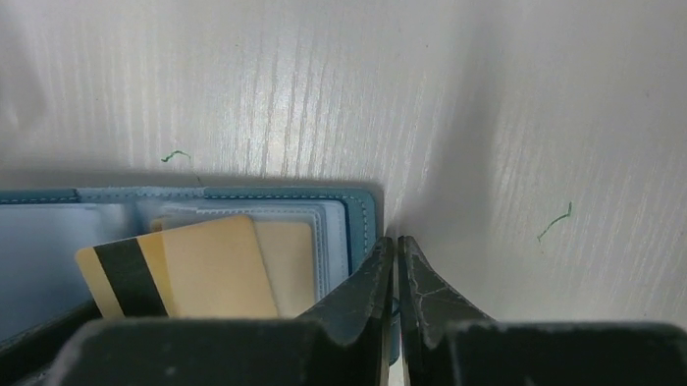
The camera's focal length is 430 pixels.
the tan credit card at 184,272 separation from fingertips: 7 centimeters
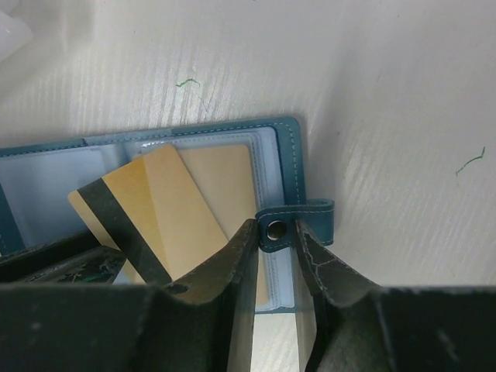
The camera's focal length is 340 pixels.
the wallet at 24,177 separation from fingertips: 13 centimeters
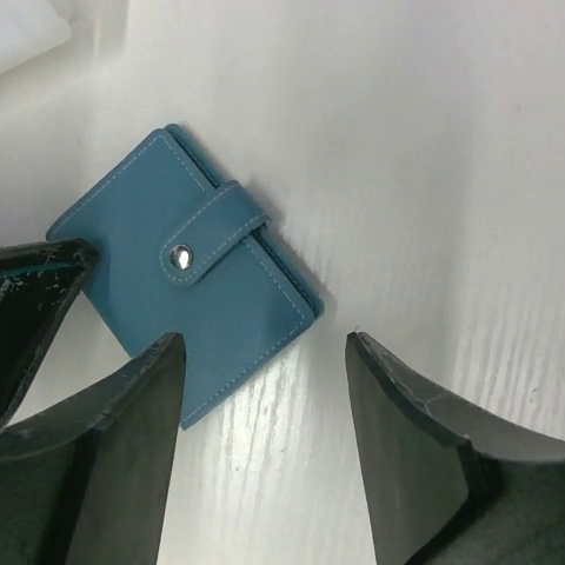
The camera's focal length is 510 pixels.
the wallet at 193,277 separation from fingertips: 6 centimeters
